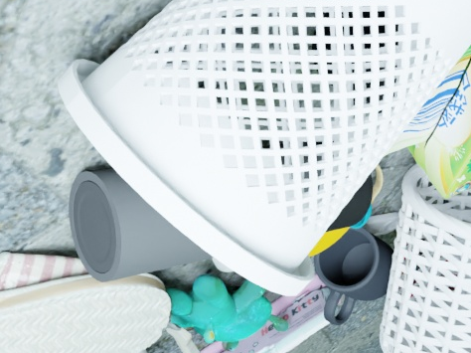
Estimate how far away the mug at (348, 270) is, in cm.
97.1
